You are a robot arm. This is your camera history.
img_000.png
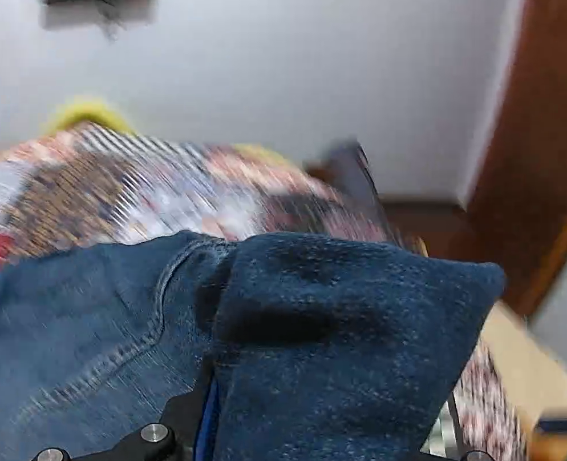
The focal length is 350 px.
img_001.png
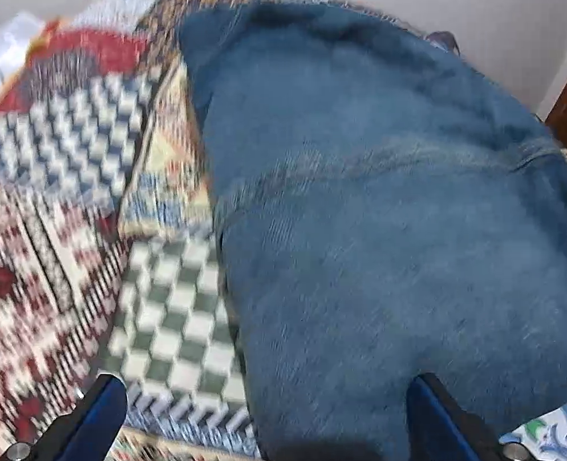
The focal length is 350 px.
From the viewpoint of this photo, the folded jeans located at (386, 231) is 14.5 cm away.
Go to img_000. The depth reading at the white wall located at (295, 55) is 135.9 cm.
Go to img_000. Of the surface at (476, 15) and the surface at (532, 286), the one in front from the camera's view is the surface at (532, 286).
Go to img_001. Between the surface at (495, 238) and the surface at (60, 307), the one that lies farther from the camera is the surface at (60, 307).
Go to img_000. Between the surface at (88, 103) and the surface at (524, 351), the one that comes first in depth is the surface at (524, 351).
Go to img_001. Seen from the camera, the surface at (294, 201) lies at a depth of 15.5 cm.
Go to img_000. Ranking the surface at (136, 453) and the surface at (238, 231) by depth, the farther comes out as the surface at (238, 231).
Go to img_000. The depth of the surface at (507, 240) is 169.8 cm.
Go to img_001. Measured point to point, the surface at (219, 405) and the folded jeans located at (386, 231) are 11.4 cm apart.
